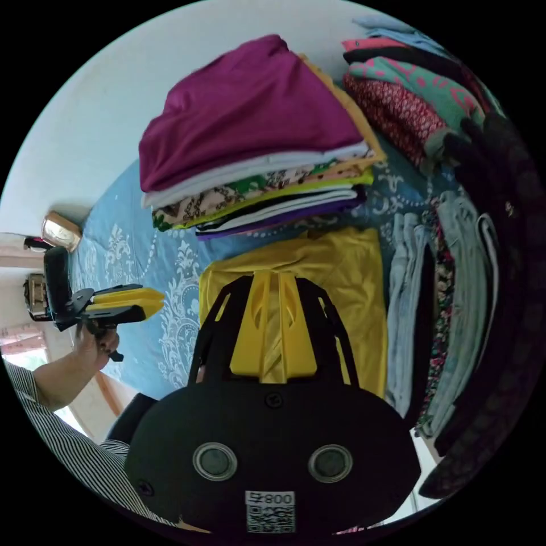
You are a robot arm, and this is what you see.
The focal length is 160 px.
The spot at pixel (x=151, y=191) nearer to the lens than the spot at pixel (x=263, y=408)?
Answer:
no
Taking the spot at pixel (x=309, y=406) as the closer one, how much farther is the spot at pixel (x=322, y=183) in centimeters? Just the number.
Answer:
19.8
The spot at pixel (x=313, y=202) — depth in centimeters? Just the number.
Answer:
29.6
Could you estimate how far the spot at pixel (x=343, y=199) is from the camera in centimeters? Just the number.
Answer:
29.3
